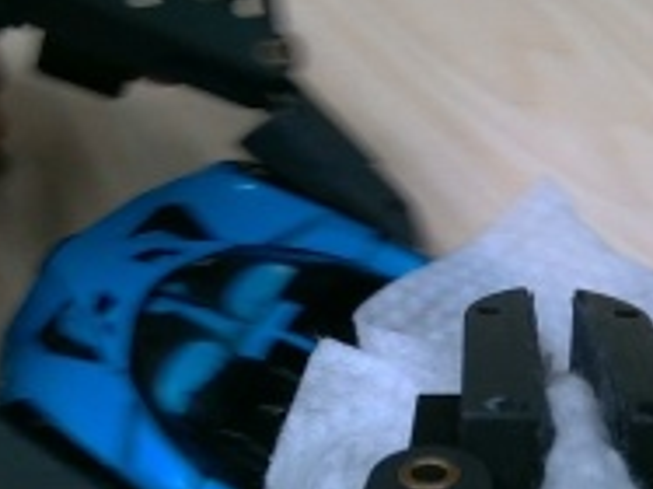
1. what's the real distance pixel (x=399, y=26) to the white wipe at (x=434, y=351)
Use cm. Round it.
Best guess: 13 centimetres.
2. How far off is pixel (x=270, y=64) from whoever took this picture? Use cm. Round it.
The camera is 15 centimetres from pixel (x=270, y=64).
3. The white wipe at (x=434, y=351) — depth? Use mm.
Somewhere near 108 millimetres.
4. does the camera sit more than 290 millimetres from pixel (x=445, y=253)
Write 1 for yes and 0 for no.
0
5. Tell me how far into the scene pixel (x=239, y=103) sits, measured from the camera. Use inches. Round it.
The camera is 6 inches from pixel (x=239, y=103).
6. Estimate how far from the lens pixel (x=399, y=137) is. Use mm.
Around 193 millimetres.
